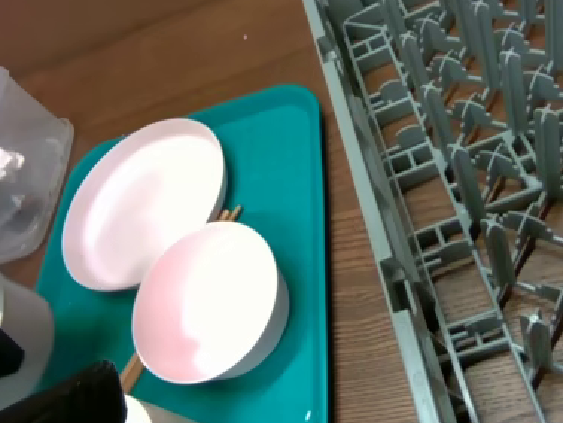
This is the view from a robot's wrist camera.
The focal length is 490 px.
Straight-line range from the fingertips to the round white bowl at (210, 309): 0.307 meters.
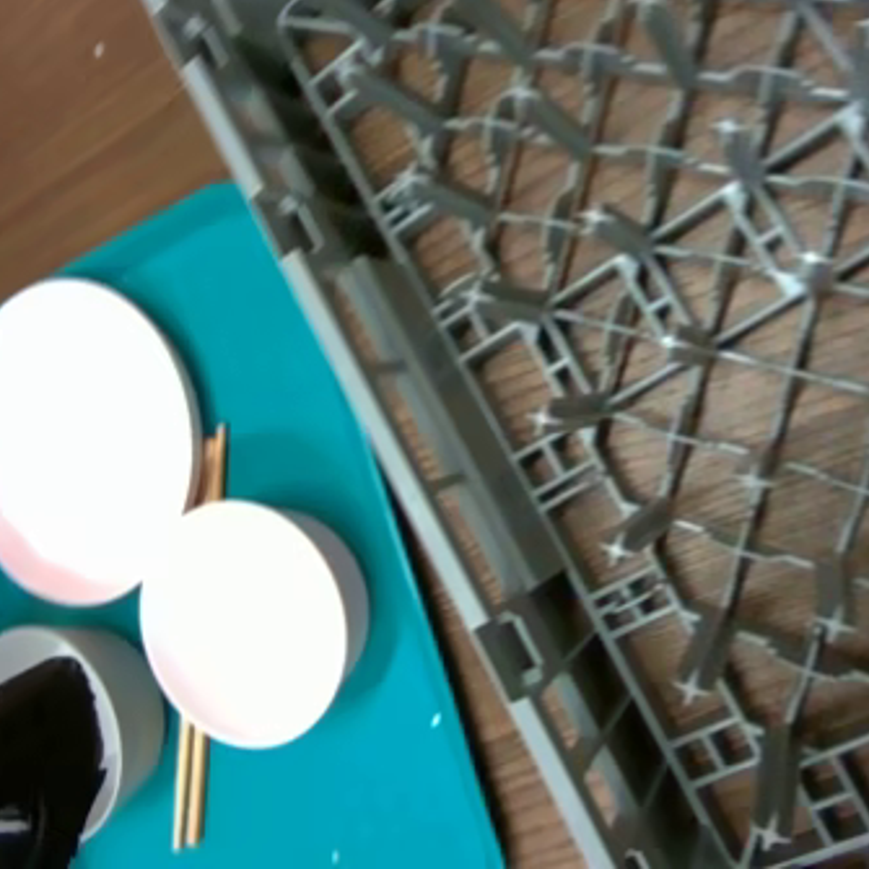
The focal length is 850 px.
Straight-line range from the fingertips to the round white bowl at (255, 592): 0.372 meters.
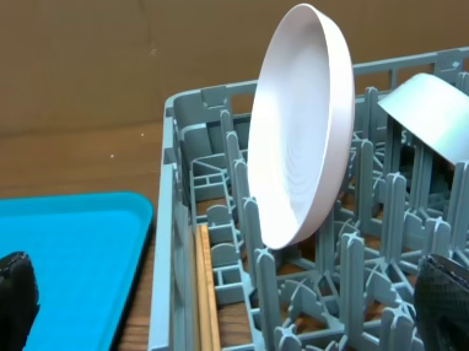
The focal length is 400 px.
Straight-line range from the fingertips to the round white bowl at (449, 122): 0.280 meters.
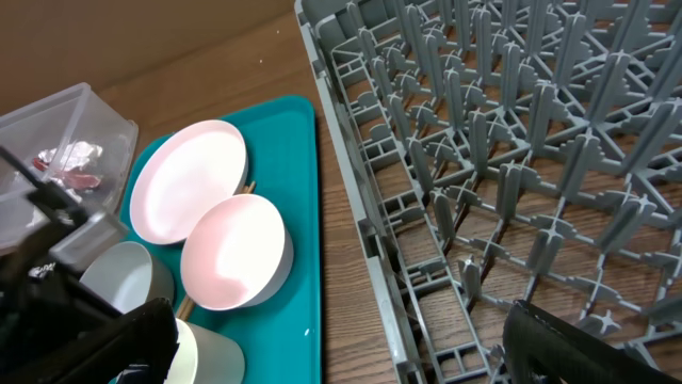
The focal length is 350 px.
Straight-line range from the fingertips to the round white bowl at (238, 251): 0.307 meters.
